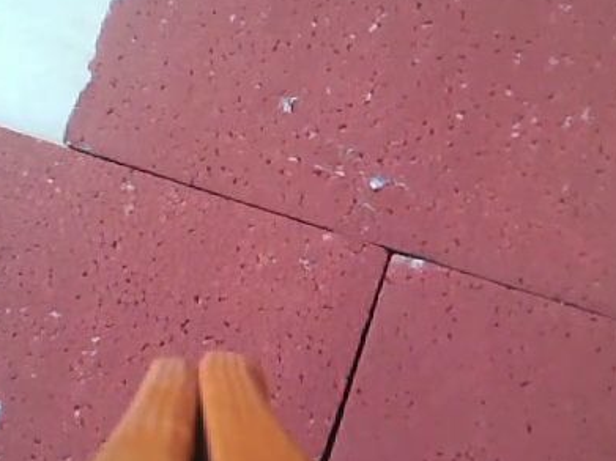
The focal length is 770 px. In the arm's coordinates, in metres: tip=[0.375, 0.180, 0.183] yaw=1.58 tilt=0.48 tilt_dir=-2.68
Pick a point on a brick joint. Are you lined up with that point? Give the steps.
Brick joint: pixel (361, 346)
Going straight down, the gripper lands at: (291, 333)
Offset right in the image ~ 0.023 m
Offset up in the image ~ -0.003 m
Image right, in the arm's axes = (cos(yaw), sin(yaw)) = (cos(1.58), sin(1.58)) = (-0.009, 1.000)
Image up, in the arm's axes = (-sin(yaw), cos(yaw)) = (-1.000, -0.009)
Move = offset right * image right + offset up * image up = 0.023 * (-0.009, 1.000) + (-0.003) * (-1.000, -0.009) = (0.003, 0.023) m
New position = tip + move = (0.375, 0.180) + (0.003, 0.023) = (0.378, 0.203) m
Length of the move = sqrt(0.003**2 + 0.023**2) = 0.023 m
Lined up (within 0.02 m)? 0.023 >= 0.02, so no
